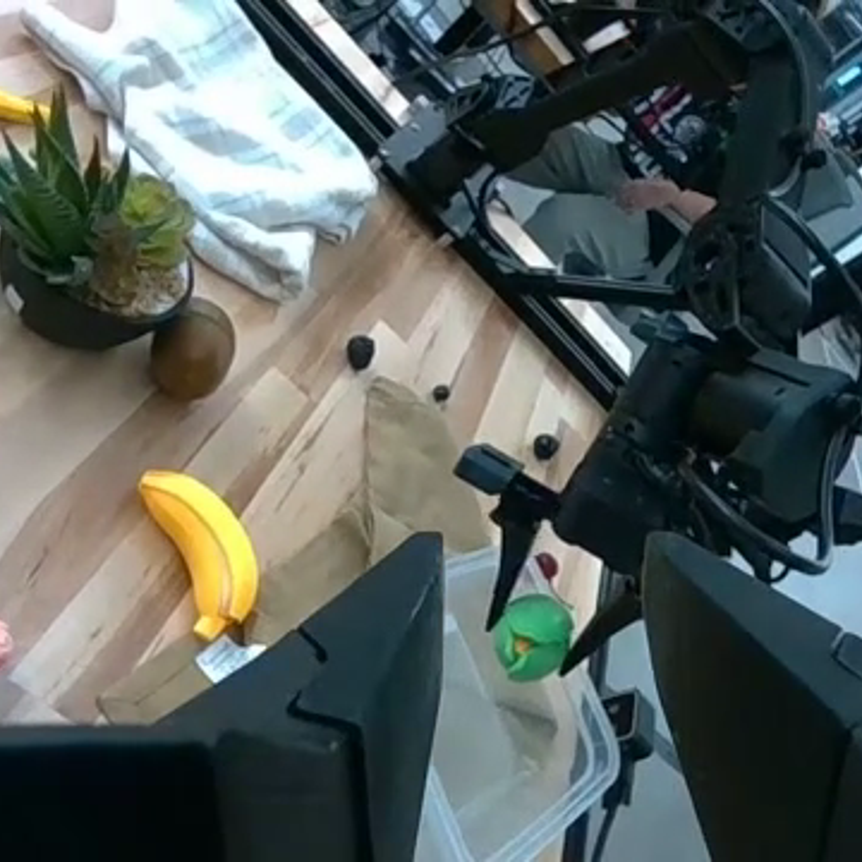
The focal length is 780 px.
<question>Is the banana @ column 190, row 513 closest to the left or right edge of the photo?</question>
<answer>left</answer>
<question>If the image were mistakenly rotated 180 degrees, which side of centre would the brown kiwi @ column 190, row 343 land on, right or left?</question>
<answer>right</answer>
